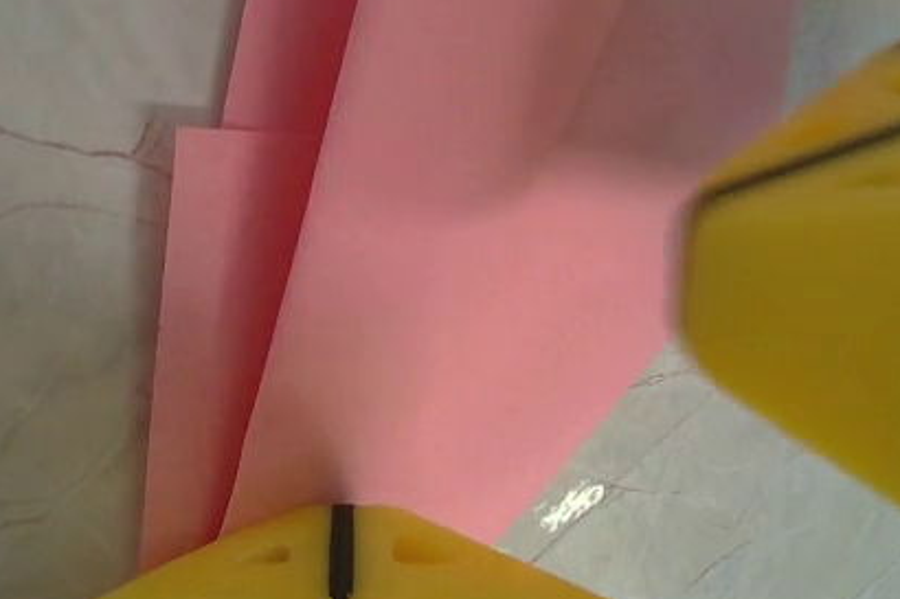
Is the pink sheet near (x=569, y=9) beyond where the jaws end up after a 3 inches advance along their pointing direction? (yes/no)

no

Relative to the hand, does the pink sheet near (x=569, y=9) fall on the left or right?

right

